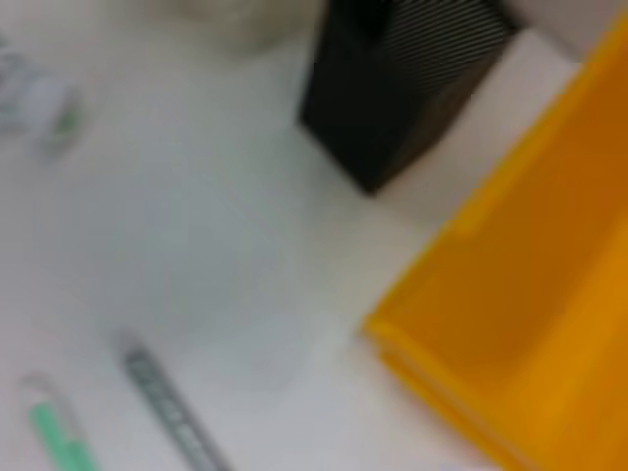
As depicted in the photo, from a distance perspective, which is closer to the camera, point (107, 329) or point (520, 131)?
point (107, 329)

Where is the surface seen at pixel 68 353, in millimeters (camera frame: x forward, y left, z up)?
(315, 133, -61)

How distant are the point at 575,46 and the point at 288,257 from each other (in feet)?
0.875

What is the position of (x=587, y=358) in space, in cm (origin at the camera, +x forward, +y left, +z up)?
(35.7, -15.9, -7.2)

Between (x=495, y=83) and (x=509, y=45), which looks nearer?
(x=509, y=45)

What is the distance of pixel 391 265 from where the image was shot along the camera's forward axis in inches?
14.18

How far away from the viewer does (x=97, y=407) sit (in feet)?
1.012

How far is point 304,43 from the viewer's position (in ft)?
1.320

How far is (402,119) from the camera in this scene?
29.9cm

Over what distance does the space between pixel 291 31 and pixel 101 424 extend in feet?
0.886

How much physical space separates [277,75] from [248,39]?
0.032m

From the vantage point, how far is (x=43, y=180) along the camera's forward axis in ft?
1.131

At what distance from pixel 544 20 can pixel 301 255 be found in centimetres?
25.6

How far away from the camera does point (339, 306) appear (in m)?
0.347

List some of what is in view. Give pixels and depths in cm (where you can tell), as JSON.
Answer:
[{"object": "white desk", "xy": [197, 226], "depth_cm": 35.0}, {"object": "black mesh pen holder", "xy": [402, 82]}]

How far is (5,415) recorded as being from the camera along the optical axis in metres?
0.300

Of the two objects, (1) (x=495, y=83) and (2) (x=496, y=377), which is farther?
(1) (x=495, y=83)

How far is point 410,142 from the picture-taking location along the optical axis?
0.322 meters
